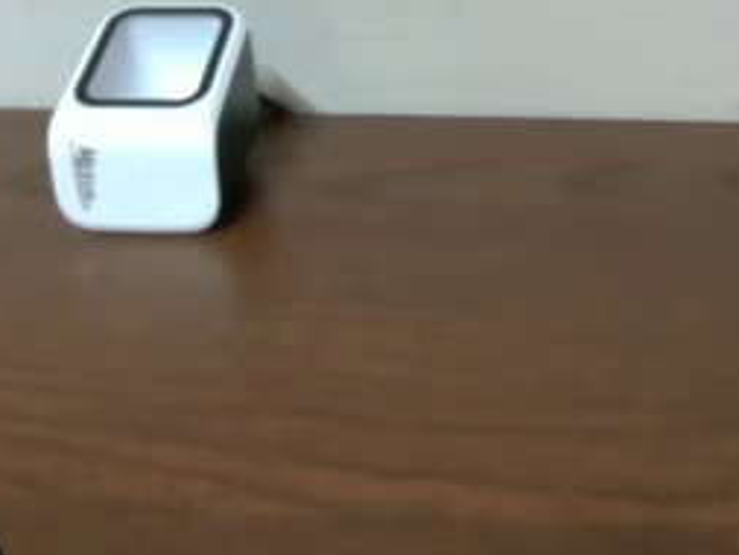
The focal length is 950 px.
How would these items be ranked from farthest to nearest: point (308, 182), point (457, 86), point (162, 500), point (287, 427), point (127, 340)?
point (457, 86) → point (308, 182) → point (127, 340) → point (287, 427) → point (162, 500)

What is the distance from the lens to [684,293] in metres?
0.419

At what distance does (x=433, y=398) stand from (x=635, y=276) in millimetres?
128

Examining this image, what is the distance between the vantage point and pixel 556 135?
1.884 ft

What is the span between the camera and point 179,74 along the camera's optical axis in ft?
1.643

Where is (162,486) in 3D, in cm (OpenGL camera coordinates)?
(-7.2, -7.4, -34.7)

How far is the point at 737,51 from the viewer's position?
546 millimetres

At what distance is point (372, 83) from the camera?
607mm

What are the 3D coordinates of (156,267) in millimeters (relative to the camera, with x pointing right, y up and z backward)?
(-102, 5, -477)

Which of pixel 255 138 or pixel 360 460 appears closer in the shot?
pixel 360 460

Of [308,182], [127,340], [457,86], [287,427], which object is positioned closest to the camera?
[287,427]

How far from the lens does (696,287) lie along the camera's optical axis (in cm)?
42.3

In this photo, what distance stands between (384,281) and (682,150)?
217mm

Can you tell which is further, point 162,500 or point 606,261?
point 606,261

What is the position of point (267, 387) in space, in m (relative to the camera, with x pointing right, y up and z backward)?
(-0.040, -0.044, -0.390)

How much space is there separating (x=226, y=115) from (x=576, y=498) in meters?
0.275

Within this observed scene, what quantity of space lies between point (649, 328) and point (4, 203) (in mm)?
361

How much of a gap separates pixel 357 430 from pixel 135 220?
7.80 inches

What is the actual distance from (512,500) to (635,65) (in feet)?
1.107

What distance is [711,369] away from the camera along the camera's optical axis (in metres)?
0.373

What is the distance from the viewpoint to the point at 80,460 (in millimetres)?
363

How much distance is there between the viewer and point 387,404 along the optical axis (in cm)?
37.4

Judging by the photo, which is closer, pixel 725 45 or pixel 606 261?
pixel 606 261
